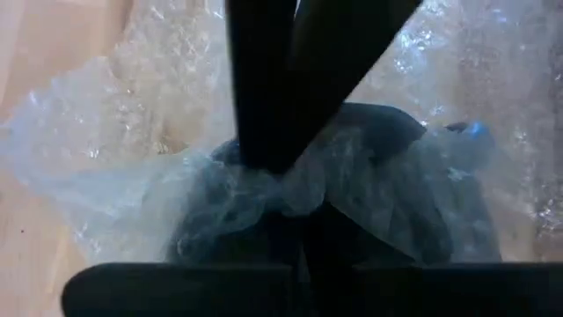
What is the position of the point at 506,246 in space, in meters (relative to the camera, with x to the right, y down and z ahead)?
(0.134, 0.052, 0.168)

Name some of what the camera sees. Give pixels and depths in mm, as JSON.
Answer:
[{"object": "wrap", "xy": [386, 194], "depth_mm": 115}]

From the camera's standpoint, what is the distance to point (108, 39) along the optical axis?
16.0 centimetres

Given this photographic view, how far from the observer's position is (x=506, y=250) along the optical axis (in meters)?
0.168

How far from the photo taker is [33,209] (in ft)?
0.498

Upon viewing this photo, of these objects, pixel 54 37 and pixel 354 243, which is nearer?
pixel 354 243

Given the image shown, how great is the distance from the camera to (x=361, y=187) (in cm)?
10.9

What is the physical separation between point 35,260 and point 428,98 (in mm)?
240

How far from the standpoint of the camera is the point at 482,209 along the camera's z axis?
166mm

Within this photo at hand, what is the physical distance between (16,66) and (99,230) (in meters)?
0.101

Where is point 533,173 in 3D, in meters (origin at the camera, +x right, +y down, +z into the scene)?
(0.156, 0.008, 0.175)

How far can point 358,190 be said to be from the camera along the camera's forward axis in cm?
10.8

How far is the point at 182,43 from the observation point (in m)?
0.165

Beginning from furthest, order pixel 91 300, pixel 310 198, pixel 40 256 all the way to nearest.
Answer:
pixel 40 256 > pixel 310 198 > pixel 91 300

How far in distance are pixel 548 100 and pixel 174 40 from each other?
0.234 metres

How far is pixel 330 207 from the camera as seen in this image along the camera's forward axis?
89 millimetres

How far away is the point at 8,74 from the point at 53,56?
0.024 metres

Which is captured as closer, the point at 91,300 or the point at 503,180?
the point at 91,300
